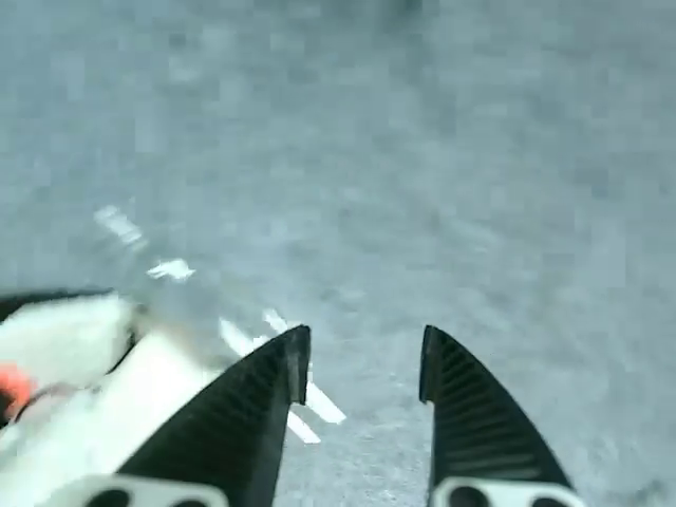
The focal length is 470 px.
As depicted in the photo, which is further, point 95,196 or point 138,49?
point 95,196

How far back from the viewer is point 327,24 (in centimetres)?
15.4

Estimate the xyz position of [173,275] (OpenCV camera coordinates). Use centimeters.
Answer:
(-7.2, 0.9, 19.5)

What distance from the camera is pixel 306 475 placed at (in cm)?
24.4

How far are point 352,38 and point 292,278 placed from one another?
92 mm

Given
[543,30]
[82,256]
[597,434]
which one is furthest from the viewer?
[597,434]

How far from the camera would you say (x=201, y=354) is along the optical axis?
0.699 ft

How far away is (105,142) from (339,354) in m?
0.125

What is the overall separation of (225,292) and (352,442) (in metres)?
0.098

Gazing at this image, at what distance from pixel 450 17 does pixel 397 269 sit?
91mm

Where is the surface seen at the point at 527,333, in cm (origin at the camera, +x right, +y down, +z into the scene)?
(7.4, 3.3, 19.8)

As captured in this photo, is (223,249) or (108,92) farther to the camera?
(223,249)

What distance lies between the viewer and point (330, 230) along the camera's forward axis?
18.4 centimetres

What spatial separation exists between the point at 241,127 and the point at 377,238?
0.212ft

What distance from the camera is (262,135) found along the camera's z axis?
0.170 metres

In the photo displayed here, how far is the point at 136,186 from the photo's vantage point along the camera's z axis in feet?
0.594

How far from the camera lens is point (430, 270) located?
189mm

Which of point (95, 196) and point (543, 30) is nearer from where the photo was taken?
point (543, 30)

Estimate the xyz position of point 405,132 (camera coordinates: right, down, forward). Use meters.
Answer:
(0.019, -0.042, 0.166)

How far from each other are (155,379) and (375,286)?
10.2 cm

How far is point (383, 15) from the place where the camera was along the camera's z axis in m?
0.152

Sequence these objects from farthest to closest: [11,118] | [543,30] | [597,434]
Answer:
[597,434] → [11,118] → [543,30]

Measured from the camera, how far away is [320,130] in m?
0.168
